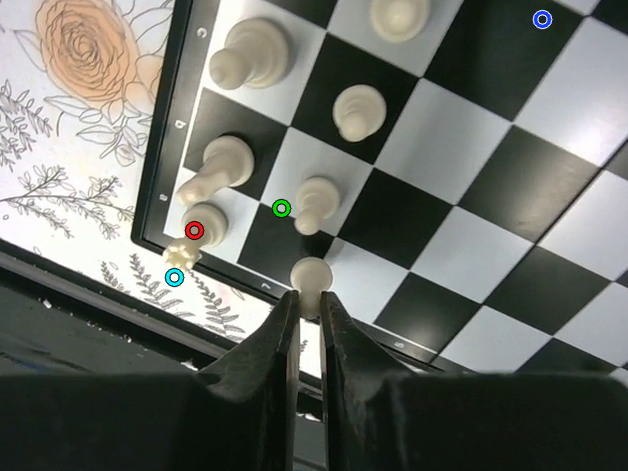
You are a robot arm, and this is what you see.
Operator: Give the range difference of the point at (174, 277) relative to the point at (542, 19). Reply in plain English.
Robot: The gap is 9cm.
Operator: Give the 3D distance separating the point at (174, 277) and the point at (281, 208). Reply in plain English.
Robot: roughly 8cm
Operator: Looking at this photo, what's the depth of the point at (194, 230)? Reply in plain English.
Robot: Looks like 16cm.
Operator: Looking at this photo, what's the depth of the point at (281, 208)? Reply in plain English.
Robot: Approximately 16cm.
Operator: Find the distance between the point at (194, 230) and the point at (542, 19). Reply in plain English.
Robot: It comes to 13cm.
